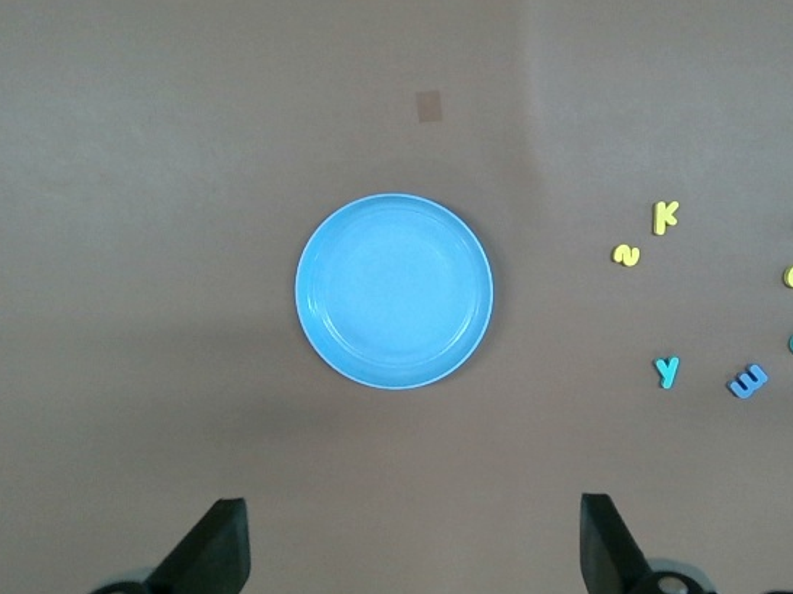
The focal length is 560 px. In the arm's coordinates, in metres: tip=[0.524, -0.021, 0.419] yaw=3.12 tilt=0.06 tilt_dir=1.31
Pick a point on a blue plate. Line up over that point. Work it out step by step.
Blue plate: pixel (395, 280)
Spot straight below the gripper: (448, 296)
Gap right in the picture: about -0.055 m
Gap up in the picture: about 0.018 m
Picture right, in the arm's axes = (cos(yaw), sin(yaw)) = (cos(3.12), sin(3.12)) = (-1.000, 0.022)
Picture up, in the arm's axes = (-sin(yaw), cos(yaw)) = (-0.022, -1.000)
Move = gap right * picture right + gap up * picture up = -0.055 * (-1.000, 0.022) + 0.018 * (-0.022, -1.000) = (0.055, -0.019) m
Target = tip + move = (0.524, -0.021) + (0.055, -0.019) = (0.579, -0.040) m
Length of the move = sqrt(0.055^2 + (-0.019)^2) = 0.058 m
Lined up before the move (within 0.02 m)? 0.058 >= 0.02, so no
